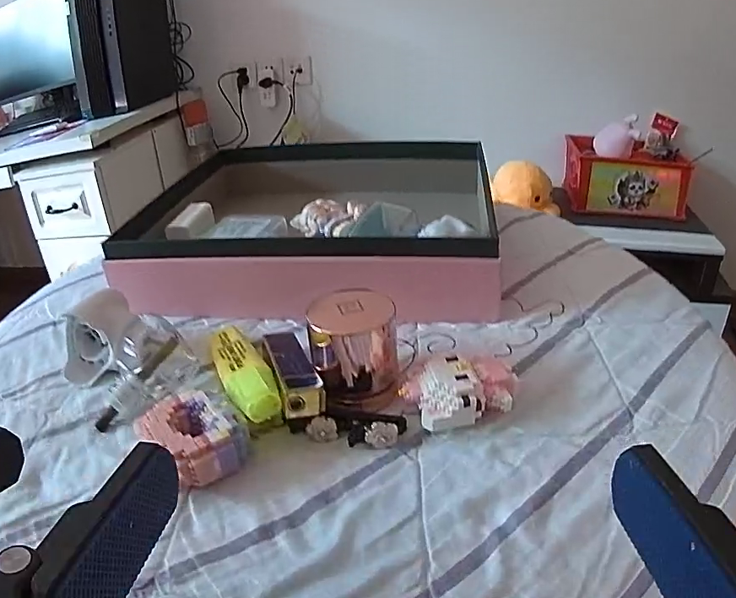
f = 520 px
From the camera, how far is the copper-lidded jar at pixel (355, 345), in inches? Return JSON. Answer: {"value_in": 9.6}
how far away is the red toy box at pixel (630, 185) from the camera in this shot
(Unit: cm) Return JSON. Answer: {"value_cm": 117.2}
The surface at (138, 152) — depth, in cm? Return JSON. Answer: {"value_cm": 119.4}
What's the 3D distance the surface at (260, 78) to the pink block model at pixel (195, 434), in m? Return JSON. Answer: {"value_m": 1.384}
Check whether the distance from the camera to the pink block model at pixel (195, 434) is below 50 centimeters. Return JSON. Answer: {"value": true}
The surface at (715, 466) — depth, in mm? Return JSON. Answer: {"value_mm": 197}
